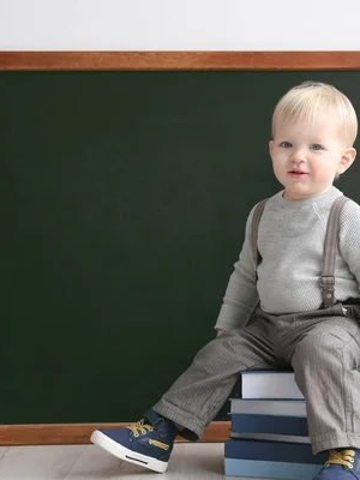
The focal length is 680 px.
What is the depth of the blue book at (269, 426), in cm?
136.3
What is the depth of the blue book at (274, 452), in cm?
135.3
